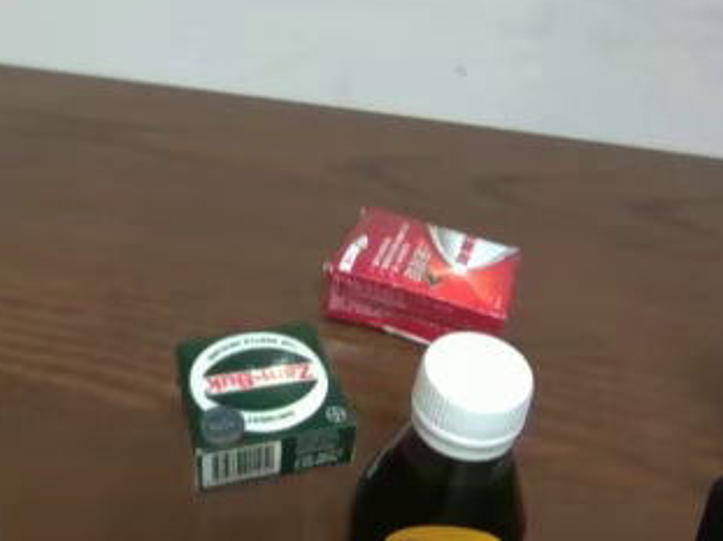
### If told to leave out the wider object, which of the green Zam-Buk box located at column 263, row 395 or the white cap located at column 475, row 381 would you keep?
the white cap

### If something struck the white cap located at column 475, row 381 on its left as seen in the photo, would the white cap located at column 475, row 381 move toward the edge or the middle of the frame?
the edge

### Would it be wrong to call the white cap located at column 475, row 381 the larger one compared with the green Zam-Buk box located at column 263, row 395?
yes

